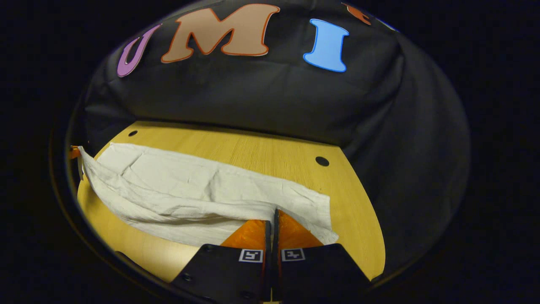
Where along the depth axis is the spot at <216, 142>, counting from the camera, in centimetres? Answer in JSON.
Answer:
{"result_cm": 42.4}
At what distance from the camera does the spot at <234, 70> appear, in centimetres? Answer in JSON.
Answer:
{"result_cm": 31.5}
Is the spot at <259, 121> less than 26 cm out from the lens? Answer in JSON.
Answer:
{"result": false}
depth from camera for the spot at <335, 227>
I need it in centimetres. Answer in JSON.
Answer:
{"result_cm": 24.2}
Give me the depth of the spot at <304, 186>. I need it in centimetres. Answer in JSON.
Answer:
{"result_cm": 34.0}
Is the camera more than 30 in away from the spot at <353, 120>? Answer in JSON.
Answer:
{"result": false}
